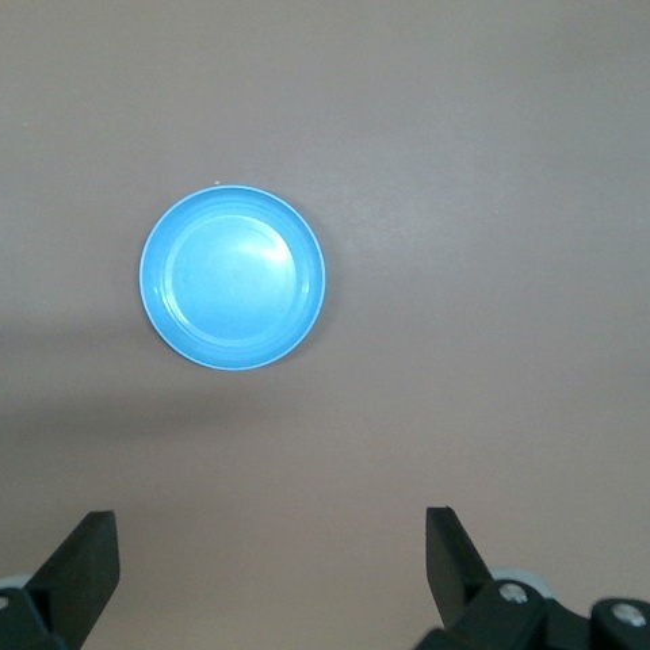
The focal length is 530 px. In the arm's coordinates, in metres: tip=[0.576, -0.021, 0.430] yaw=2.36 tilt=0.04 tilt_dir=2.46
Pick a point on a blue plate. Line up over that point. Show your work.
Blue plate: pixel (232, 263)
Spot straight below the gripper: (278, 339)
Error right in the picture: about -0.049 m
Error up in the picture: about 0.084 m
Picture right, in the arm's axes = (cos(yaw), sin(yaw)) = (cos(2.36), sin(2.36)) = (-0.710, 0.704)
Picture up, in the arm's axes = (-sin(yaw), cos(yaw)) = (-0.704, -0.710)
Move = error right * picture right + error up * picture up = -0.049 * (-0.710, 0.704) + 0.084 * (-0.704, -0.710) = (-0.024, -0.094) m
Target = tip + move = (0.576, -0.021) + (-0.024, -0.094) = (0.552, -0.115) m
Distance to move = sqrt((-0.024)^2 + (-0.094)^2) = 0.097 m
Lined up already (within 0.02 m)? 0.097 >= 0.02, so no
